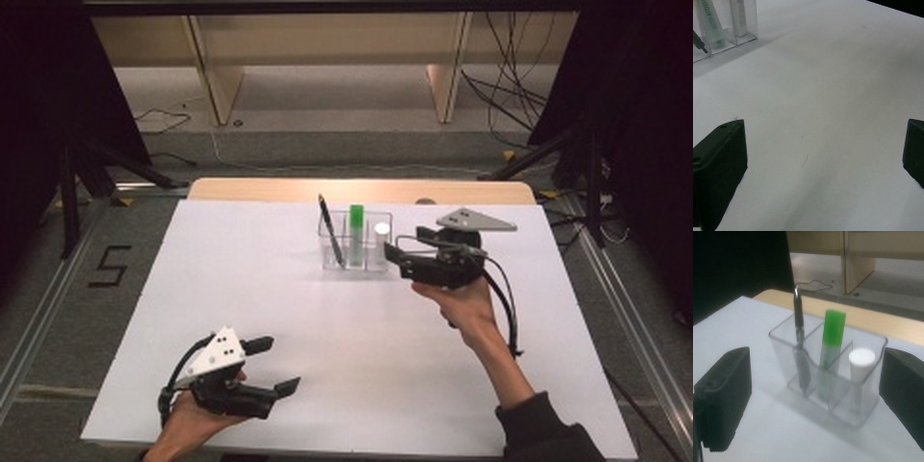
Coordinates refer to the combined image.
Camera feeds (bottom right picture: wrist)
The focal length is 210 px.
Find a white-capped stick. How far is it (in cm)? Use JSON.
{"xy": [860, 369], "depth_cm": 21.4}
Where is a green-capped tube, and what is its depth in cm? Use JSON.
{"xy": [831, 344], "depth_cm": 25.0}
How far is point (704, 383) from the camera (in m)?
0.068
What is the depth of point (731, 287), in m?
1.260
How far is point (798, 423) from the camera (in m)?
0.274
